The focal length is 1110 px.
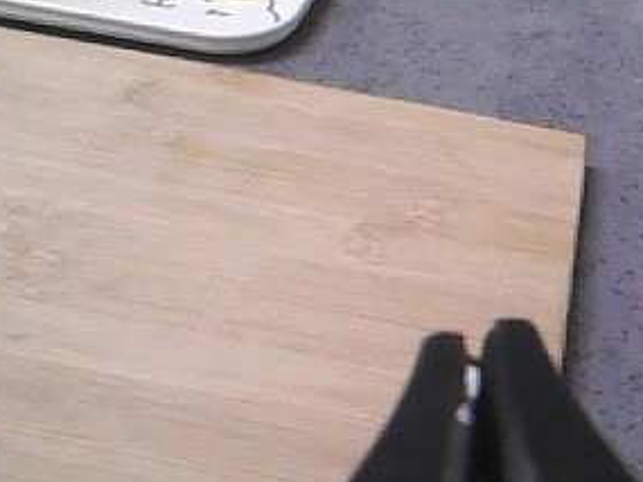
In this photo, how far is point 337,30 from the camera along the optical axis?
52.8cm

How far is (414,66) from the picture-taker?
503 millimetres

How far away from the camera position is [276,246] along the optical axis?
1.183 ft

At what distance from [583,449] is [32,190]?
1.036 ft

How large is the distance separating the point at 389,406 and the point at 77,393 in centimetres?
8.1

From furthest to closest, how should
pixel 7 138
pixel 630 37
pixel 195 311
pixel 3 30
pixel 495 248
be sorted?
1. pixel 630 37
2. pixel 3 30
3. pixel 7 138
4. pixel 495 248
5. pixel 195 311

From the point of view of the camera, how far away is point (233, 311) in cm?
33.5

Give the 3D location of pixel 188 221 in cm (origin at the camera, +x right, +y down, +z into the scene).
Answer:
(-4.2, -0.7, 37.0)

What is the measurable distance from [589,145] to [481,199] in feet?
0.300

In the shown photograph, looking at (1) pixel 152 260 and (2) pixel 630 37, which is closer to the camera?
(1) pixel 152 260

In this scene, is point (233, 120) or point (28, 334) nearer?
point (28, 334)

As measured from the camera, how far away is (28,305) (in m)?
0.336

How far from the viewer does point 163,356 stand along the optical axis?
0.320m

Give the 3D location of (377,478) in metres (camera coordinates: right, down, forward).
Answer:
(0.004, 0.018, 0.087)

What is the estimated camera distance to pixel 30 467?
0.290 metres

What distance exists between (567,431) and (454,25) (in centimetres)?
47.0

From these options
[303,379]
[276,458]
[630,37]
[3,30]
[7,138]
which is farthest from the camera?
[630,37]

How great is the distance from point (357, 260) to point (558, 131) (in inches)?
4.69

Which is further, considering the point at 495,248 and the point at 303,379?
the point at 495,248

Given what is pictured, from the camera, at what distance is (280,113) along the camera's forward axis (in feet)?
1.402

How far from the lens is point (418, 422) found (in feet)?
0.308

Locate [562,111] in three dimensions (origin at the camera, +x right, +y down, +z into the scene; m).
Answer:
(0.106, -0.056, 0.478)

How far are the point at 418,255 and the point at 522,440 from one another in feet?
0.893
